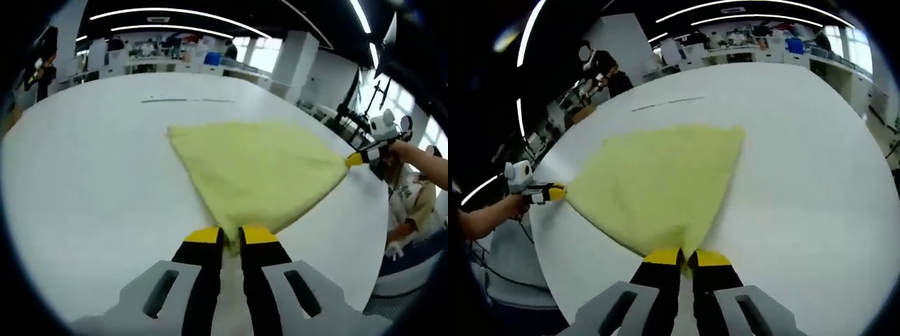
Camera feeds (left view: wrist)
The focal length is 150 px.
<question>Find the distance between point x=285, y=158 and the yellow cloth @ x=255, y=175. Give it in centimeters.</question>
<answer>Approx. 8.1 centimeters</answer>
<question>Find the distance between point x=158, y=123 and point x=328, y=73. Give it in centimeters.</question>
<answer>Approx. 525.2 centimeters</answer>
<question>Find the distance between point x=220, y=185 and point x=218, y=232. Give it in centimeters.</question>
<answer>Approx. 6.8 centimeters</answer>
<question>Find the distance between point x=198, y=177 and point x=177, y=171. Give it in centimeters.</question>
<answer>Approx. 2.7 centimeters</answer>
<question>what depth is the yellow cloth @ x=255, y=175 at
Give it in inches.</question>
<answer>Approx. 7.4 inches</answer>
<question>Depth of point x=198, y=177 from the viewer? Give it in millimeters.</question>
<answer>Approx. 166 millimeters</answer>
